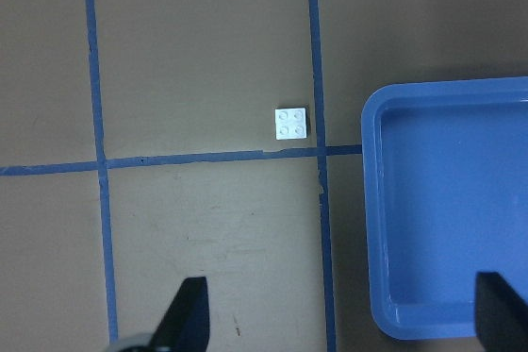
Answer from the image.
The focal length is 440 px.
Compared with the jaws, the tray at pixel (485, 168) is off to the right.
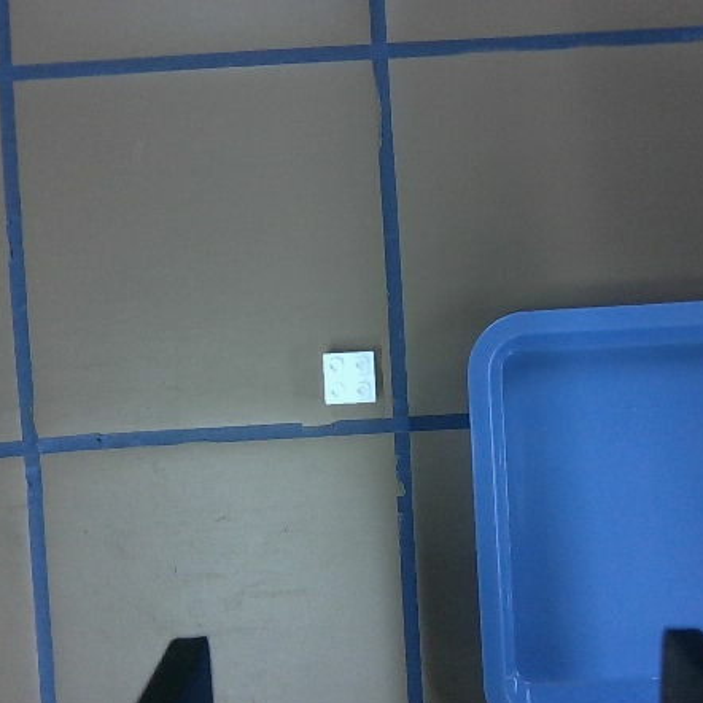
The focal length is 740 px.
Compared with the jaws, the tray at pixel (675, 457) is off to the right.
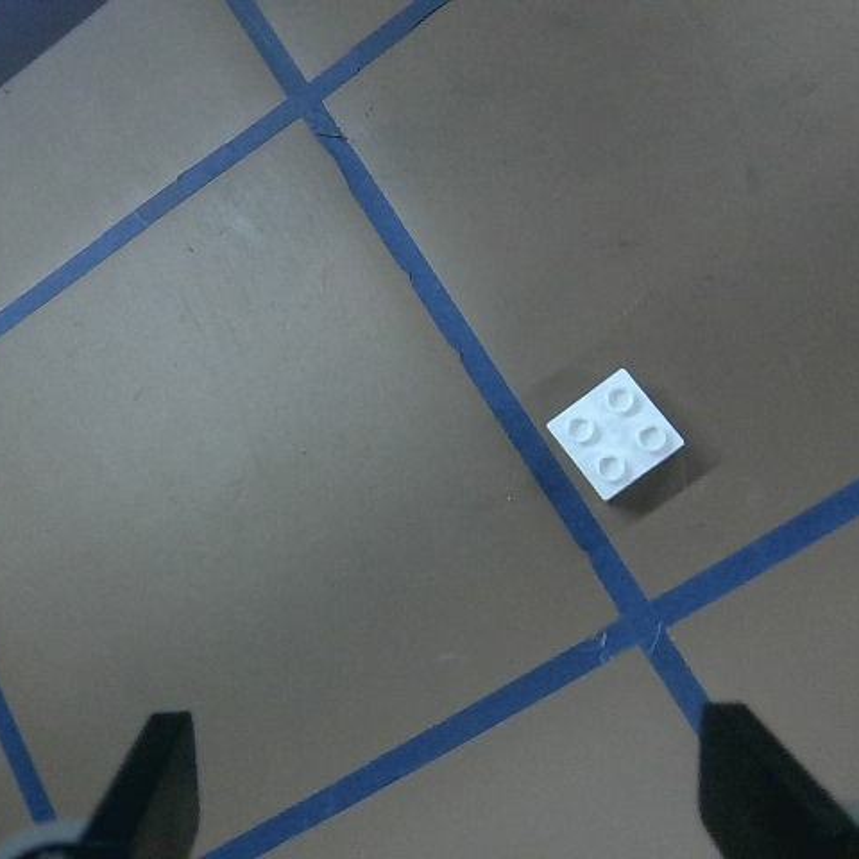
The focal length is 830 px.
Compared with the jaws, the block is off to the right.
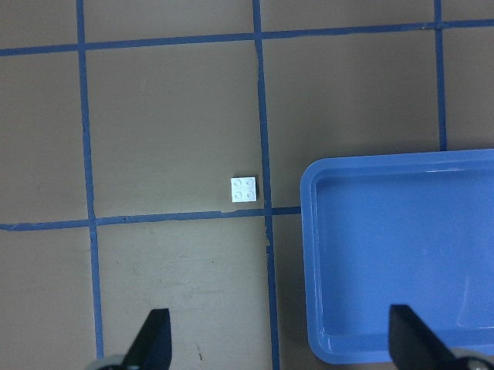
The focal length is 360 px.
Compared with the jaws, the tray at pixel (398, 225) is off to the right.
